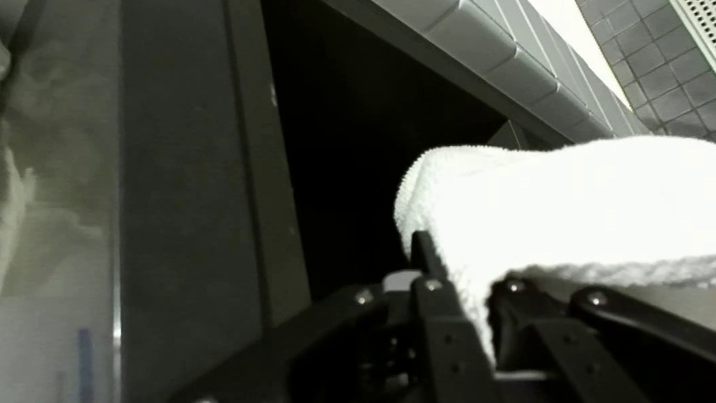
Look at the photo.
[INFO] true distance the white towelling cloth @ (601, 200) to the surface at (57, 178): 16.5 centimetres
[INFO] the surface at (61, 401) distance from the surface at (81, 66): 10.3 centimetres
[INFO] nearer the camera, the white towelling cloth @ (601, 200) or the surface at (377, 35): the white towelling cloth @ (601, 200)
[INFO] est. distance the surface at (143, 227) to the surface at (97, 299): 1.9 centimetres
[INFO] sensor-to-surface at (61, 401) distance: 11.9 centimetres
